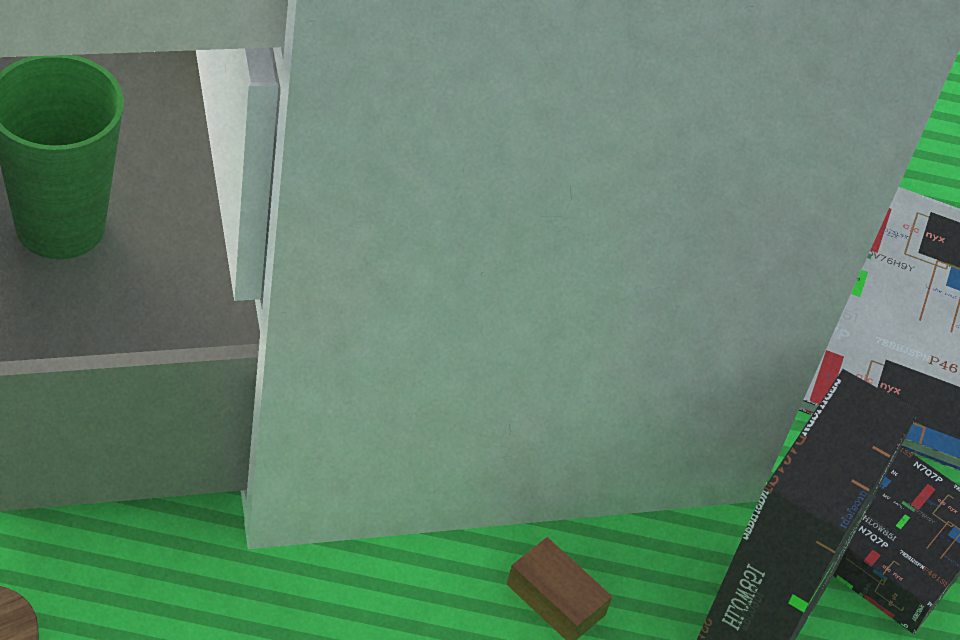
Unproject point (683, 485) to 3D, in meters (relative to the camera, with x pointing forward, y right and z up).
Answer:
(1.050, 0.108, -0.088)

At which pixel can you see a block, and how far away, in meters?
(559, 590), 1.003 meters

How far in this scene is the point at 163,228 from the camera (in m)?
1.12

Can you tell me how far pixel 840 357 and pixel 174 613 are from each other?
1.346 feet

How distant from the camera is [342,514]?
1.01m

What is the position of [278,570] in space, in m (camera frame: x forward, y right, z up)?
(1.010, -0.103, -0.128)

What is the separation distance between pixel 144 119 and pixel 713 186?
1.430 ft

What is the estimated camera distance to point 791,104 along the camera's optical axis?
82.4cm

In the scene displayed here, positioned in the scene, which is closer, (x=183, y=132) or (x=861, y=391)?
(x=861, y=391)

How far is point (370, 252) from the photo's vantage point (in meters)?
0.85

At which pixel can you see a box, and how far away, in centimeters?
[809,513], 87.9 centimeters

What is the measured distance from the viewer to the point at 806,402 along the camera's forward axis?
44.02 inches

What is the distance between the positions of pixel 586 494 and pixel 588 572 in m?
0.04

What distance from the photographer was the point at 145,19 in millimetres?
752

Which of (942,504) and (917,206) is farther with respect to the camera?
(917,206)

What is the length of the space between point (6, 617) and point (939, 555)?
0.48m

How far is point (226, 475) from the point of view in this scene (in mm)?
1005

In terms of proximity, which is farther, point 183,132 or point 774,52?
point 183,132

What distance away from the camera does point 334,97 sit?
0.77m
